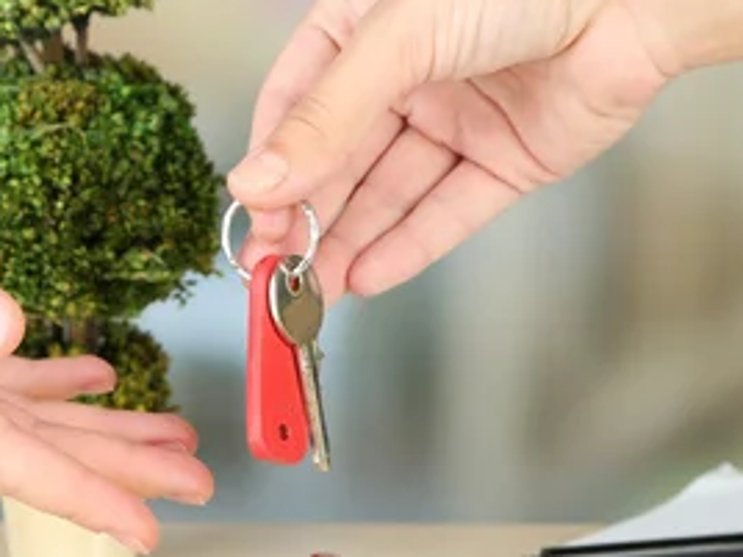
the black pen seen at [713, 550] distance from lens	126.9 centimeters.
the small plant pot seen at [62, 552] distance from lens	127.9 centimeters.
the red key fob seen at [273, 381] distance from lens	108.7 centimeters.
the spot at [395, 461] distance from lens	162.2 centimeters.
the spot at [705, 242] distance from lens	161.6 centimeters.
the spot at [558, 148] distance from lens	124.5 centimeters.
